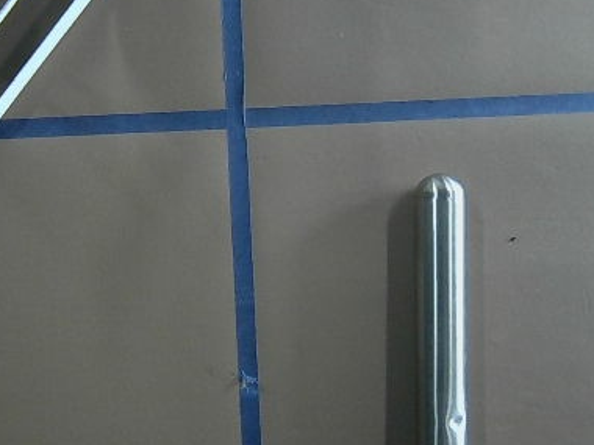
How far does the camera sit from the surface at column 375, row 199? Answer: The camera is separated from the surface at column 375, row 199 by 365 millimeters.
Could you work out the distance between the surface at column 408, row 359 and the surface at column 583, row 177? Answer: The surface at column 583, row 177 lies at a distance from the surface at column 408, row 359 of about 127 millimeters.
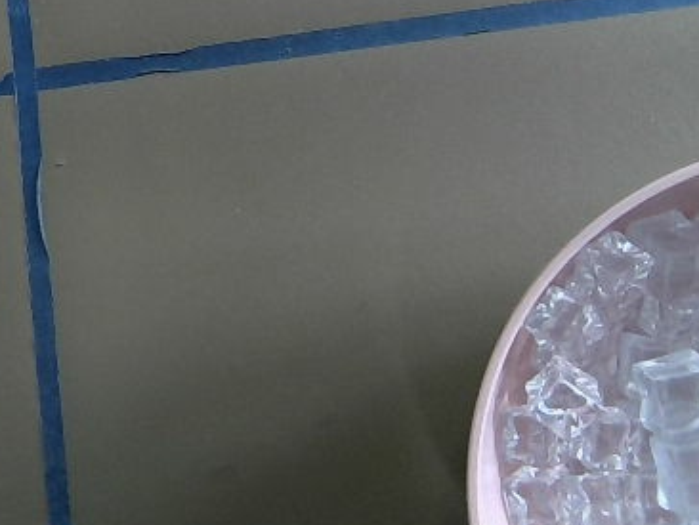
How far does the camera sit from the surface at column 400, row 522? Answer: The camera is separated from the surface at column 400, row 522 by 370 millimeters.
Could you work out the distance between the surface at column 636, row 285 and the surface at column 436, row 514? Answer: The surface at column 436, row 514 lies at a distance from the surface at column 636, row 285 of about 128 millimeters.
